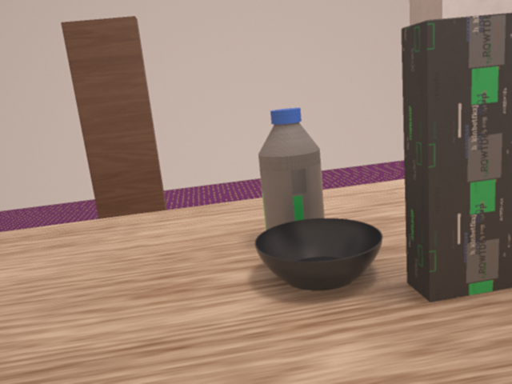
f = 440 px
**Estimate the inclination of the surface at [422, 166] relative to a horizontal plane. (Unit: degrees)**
about 90 degrees

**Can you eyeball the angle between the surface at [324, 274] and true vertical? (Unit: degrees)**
about 28 degrees

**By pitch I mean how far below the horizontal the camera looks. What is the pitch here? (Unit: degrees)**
about 13 degrees

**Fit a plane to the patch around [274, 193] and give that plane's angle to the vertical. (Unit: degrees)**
about 0 degrees

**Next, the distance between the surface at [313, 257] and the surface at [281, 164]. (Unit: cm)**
about 9.2 cm

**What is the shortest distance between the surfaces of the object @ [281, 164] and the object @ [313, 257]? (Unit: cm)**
about 0.4 cm

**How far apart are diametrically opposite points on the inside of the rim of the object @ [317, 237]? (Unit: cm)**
about 10.4 cm

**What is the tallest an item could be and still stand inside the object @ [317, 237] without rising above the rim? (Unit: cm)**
about 3.1 cm

